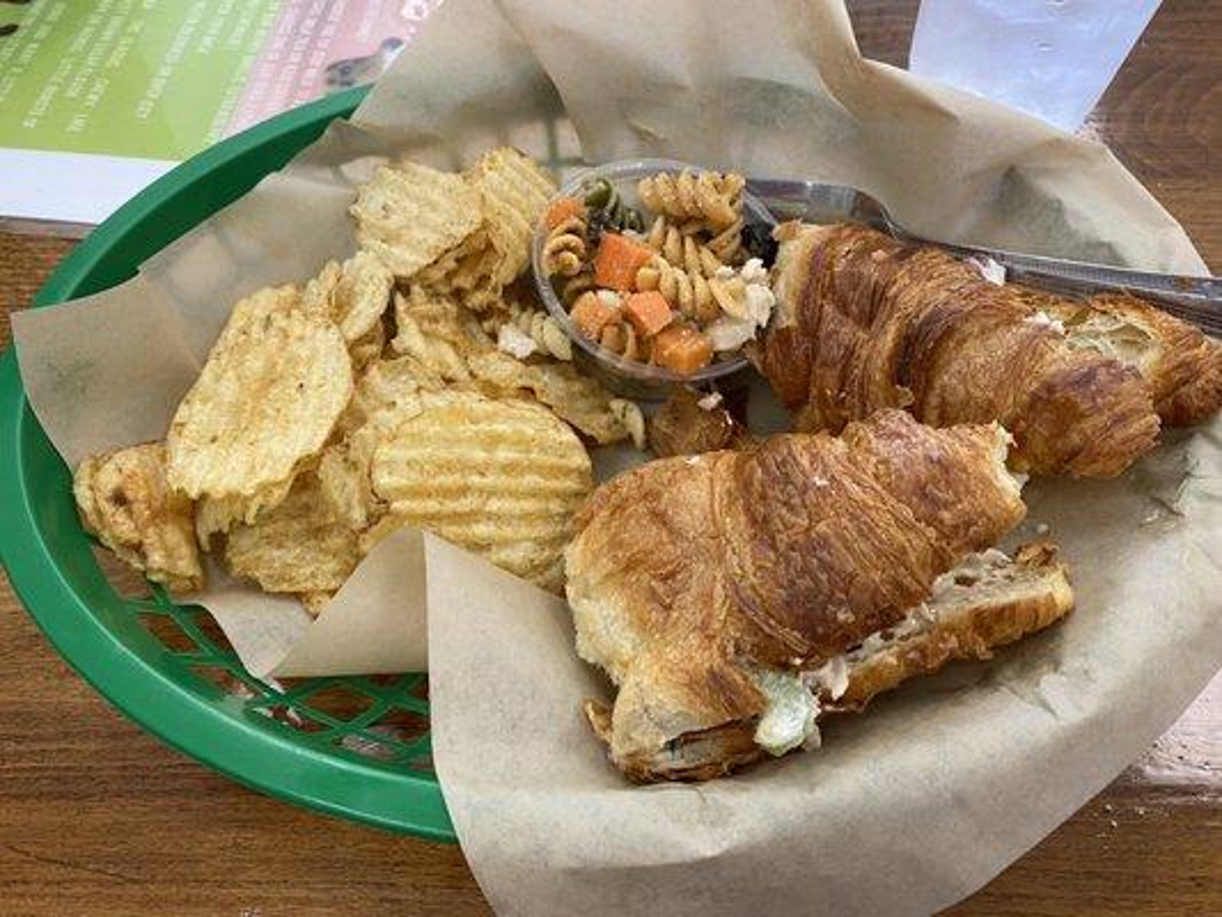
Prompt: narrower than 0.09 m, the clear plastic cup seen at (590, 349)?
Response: yes

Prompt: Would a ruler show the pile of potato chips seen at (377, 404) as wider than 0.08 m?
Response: yes

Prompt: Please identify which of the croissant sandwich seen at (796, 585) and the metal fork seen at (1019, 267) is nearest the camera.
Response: the croissant sandwich

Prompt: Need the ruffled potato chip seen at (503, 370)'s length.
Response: about 0.083 m

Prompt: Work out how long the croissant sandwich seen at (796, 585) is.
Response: about 0.116 m

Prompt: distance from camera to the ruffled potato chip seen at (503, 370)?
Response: about 0.550 m

